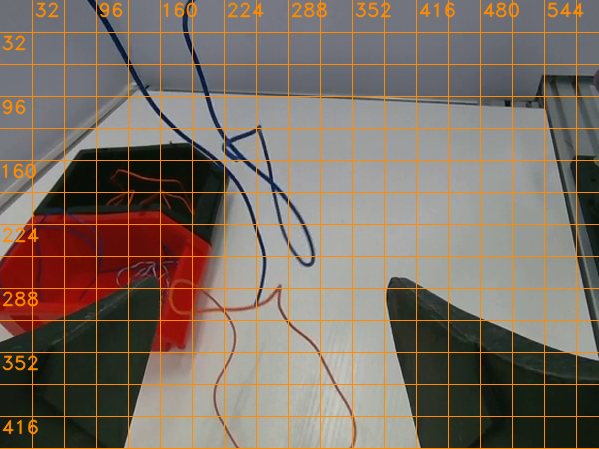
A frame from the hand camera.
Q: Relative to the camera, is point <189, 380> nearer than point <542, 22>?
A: yep
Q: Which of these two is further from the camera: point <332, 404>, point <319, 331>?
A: point <319, 331>
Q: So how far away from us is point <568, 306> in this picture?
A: approx. 37.8 cm
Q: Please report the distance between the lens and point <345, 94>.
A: approx. 75.3 cm
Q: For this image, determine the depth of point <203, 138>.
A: approx. 64.8 cm
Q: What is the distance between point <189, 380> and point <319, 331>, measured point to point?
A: approx. 12.4 cm
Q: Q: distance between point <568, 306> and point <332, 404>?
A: approx. 23.3 cm
